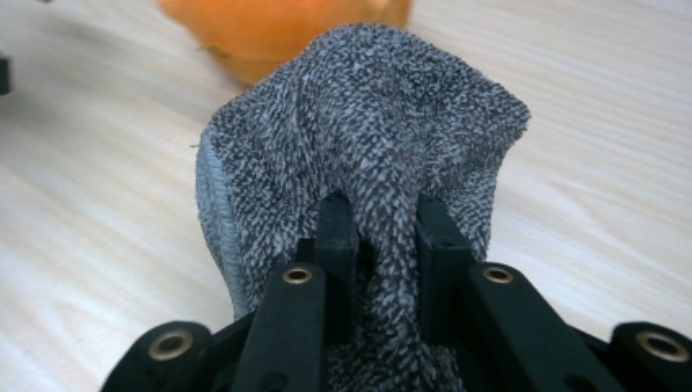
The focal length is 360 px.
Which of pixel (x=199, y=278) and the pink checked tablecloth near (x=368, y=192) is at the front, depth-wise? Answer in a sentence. This photo doesn't show any pink checked tablecloth.
Who's closer to the camera, pixel (x=568, y=170) or pixel (x=98, y=26)? Tell me briefly. Pixel (x=568, y=170), it seems.
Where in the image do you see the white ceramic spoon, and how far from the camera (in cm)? I can't answer that: there isn't a white ceramic spoon in the photo.
Depth of the orange plush toy near (x=278, y=28) from the viewer (cm)? Tell me briefly. 17.6 cm, roughly.
how much further is pixel (x=589, y=93) than the grey cloth near (x=359, y=154) from the cam
(Unit: cm) Tell me briefly. 15.8 cm behind.
